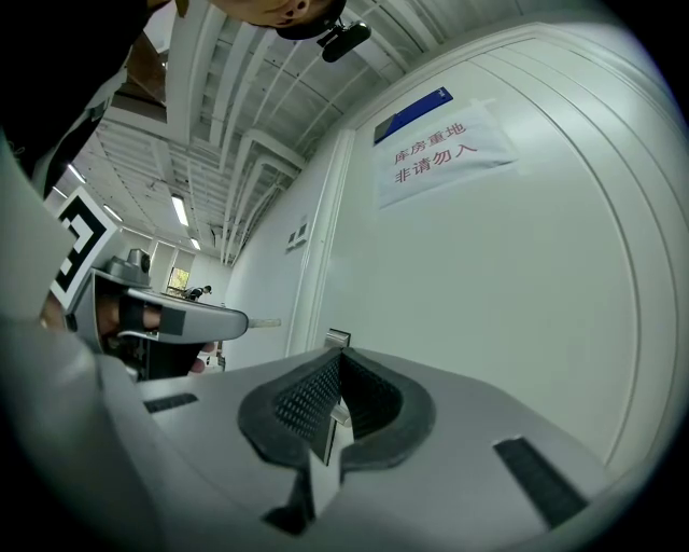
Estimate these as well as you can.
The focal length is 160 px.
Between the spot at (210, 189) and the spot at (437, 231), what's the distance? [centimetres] Around 297.4 cm.
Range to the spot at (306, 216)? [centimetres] It's roughly 71.9 cm from the lens.
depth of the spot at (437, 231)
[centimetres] Its depth is about 23.9 cm.
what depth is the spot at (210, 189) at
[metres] It's roughly 1.908 m from the lens.
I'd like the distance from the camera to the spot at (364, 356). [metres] 0.094 m.
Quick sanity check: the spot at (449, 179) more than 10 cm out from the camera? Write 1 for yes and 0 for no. 1
